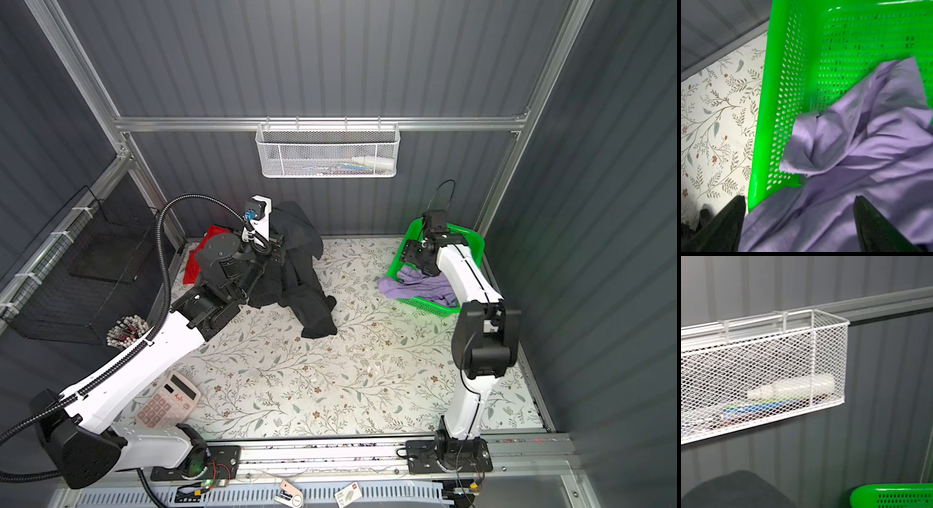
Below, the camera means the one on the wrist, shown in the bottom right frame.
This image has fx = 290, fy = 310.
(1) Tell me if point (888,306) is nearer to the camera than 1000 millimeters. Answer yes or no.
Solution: Yes
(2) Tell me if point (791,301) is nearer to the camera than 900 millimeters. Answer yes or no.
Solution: Yes
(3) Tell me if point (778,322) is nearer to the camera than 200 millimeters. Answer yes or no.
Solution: No
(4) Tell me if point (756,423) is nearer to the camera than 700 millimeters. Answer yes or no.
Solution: Yes
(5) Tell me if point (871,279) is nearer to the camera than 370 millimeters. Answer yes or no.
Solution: No
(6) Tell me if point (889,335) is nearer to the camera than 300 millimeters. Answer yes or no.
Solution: No
